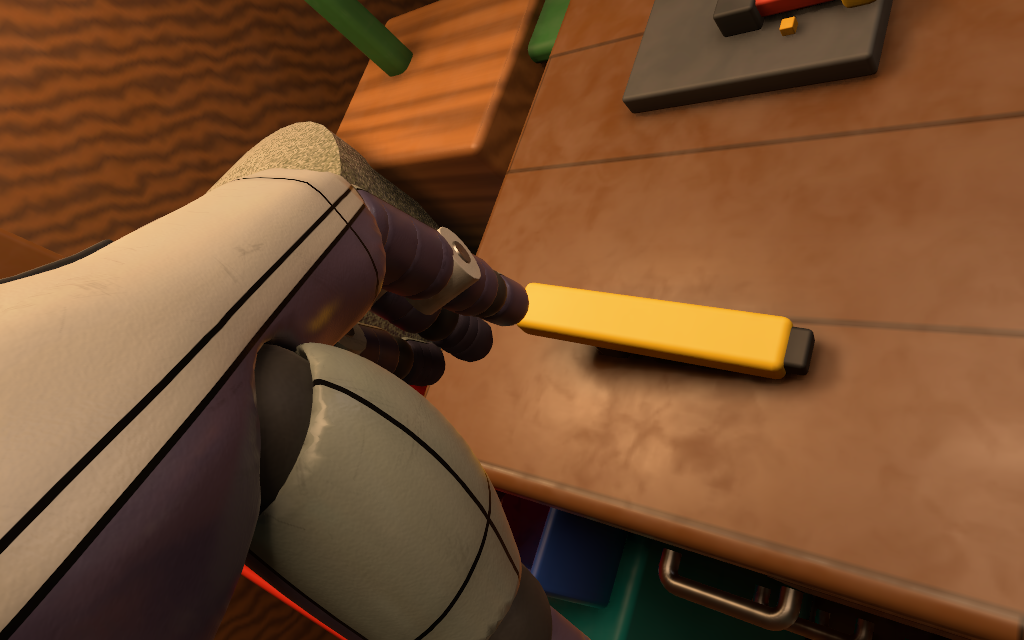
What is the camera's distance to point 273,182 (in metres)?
0.113

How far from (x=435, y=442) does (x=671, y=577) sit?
53.9 centimetres

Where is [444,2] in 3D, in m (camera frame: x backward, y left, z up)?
(-1.043, 0.101, 0.474)

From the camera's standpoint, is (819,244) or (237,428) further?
(819,244)

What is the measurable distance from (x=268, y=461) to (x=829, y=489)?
1.260ft

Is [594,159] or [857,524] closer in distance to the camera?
[857,524]

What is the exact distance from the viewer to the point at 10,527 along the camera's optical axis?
51mm

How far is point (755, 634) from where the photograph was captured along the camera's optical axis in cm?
104.4

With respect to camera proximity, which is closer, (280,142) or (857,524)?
(857,524)

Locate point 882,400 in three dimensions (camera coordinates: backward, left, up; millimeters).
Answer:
(-395, -209, -45)

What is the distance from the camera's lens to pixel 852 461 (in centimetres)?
39.1

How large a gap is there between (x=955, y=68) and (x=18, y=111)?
1.187 m

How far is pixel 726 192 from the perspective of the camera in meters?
0.520

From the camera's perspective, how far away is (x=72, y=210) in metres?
1.099

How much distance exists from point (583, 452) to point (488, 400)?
4.32 inches

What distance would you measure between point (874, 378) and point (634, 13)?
0.437m

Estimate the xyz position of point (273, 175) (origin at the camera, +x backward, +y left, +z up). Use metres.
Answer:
(-0.118, 0.040, 0.024)

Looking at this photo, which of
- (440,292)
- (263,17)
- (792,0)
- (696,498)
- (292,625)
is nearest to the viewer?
(440,292)

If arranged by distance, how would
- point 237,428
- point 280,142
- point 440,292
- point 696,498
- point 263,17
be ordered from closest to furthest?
point 237,428, point 440,292, point 696,498, point 280,142, point 263,17

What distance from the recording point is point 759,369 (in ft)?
1.390

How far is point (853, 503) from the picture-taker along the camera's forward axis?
382 mm

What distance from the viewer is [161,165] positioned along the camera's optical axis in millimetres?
1192

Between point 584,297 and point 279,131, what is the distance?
2.448 ft
